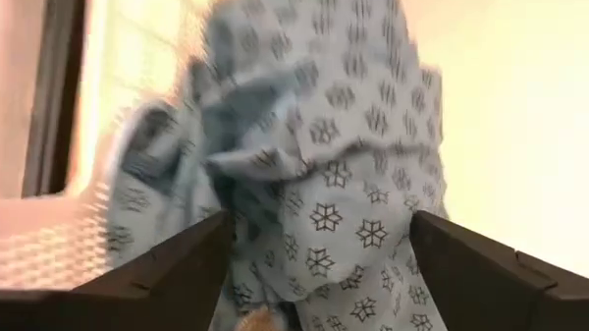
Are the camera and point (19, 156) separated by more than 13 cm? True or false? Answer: true
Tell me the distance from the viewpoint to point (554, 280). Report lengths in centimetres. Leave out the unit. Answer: 6.0
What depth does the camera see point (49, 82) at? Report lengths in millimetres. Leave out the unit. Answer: 291
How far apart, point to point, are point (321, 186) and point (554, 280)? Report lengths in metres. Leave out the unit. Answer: 0.057
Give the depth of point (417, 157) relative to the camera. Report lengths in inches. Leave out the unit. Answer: 4.5
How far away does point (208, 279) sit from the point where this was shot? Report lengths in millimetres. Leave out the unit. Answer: 84
